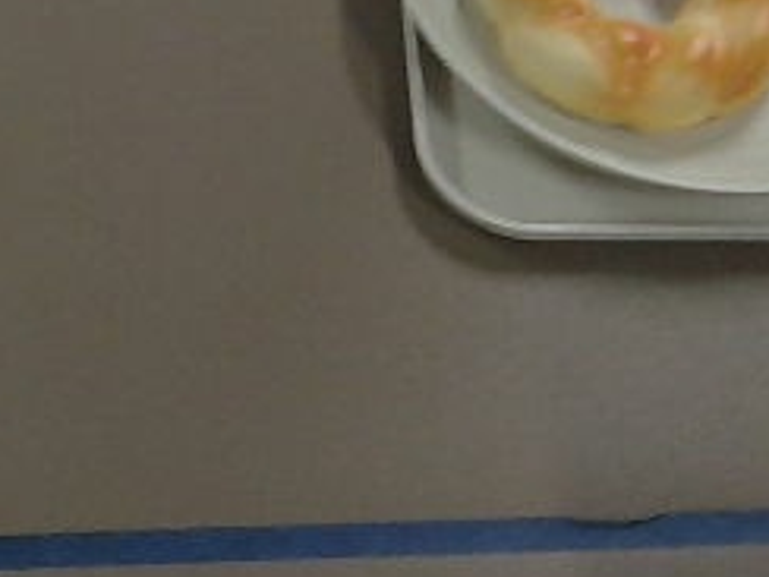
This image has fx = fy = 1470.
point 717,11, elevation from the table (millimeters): 16
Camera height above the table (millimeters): 415
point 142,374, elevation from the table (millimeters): 0
